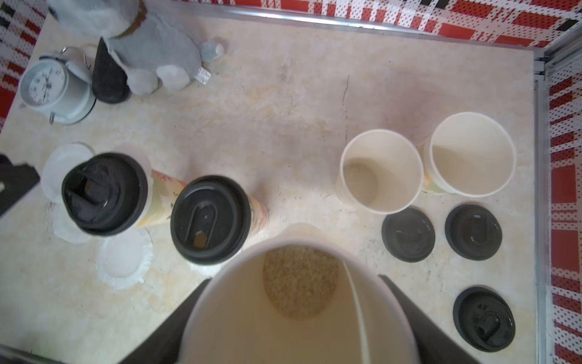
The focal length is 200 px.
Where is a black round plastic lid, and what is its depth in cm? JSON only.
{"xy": [473, 234], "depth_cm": 34.9}
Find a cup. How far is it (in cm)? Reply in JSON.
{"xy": [483, 154], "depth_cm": 22.7}
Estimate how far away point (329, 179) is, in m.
0.40
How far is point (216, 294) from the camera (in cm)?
8.3
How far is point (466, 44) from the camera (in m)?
0.43
